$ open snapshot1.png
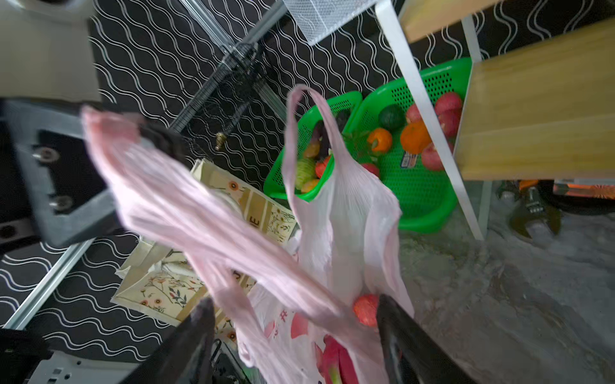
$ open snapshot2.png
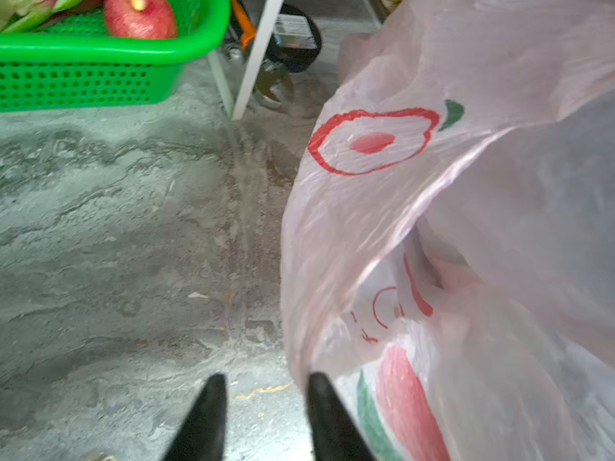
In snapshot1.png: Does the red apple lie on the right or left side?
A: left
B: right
B
